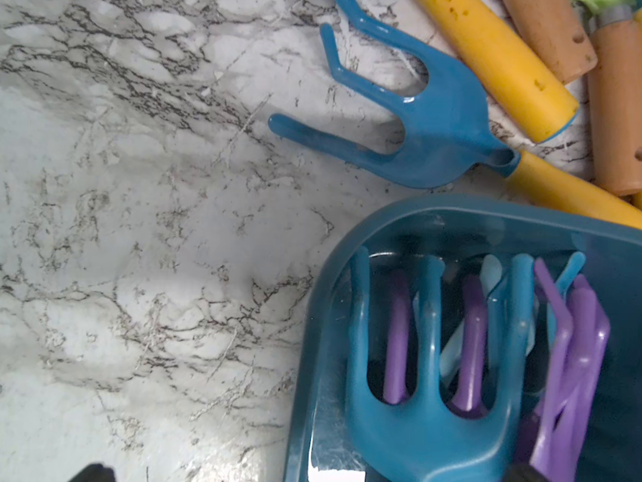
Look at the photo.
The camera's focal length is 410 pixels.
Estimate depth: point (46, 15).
18.4 centimetres
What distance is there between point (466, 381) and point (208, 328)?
11.7 centimetres
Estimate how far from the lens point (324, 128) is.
20.4 centimetres
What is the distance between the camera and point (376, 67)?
20.9 centimetres
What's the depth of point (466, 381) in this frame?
17.1 centimetres
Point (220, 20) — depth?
19.7 centimetres
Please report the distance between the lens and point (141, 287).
18.7 centimetres
